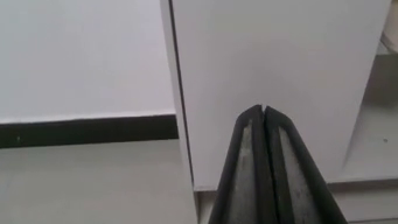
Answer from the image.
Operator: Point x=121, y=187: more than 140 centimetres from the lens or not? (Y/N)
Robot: N
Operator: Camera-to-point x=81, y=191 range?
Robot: 67.6 centimetres
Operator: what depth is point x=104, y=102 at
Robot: 70.2 centimetres
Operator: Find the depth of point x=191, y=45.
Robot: 38.1 centimetres
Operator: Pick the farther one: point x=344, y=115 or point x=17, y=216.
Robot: point x=17, y=216
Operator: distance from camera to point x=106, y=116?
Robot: 71.8 centimetres
